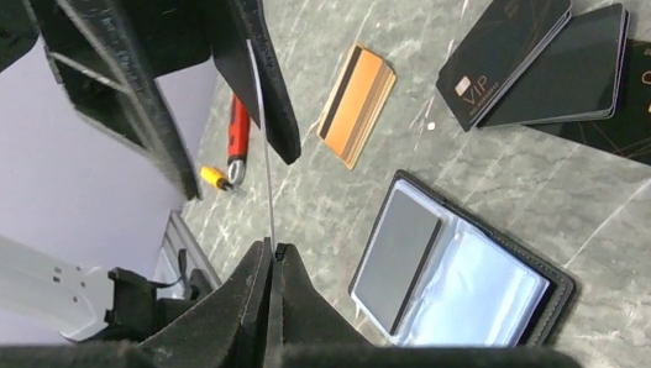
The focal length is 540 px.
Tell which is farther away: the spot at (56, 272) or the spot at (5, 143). spot at (5, 143)
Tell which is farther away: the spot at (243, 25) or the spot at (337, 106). spot at (337, 106)
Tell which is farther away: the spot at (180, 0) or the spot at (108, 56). spot at (180, 0)
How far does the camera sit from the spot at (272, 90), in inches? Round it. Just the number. 6
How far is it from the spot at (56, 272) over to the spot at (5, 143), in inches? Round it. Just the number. 13
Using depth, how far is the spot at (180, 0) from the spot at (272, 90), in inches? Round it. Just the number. 3
